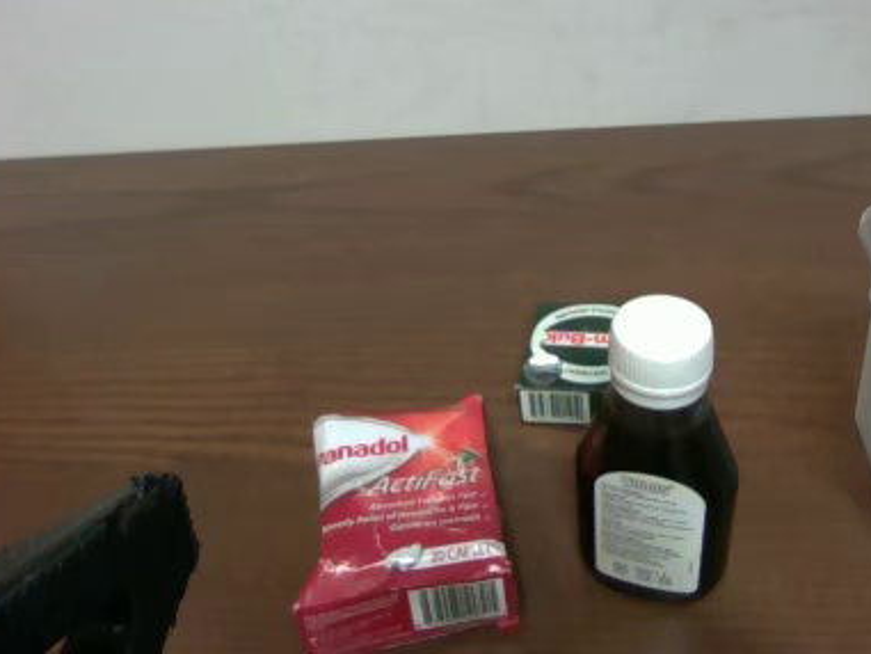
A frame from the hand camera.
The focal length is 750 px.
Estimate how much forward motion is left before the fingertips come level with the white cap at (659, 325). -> about 11.1cm
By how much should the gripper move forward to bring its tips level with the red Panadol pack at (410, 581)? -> about 9.4cm
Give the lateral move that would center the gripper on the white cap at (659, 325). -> right by 3.9cm
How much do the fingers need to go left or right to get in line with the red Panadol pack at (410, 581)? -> left by 3.6cm
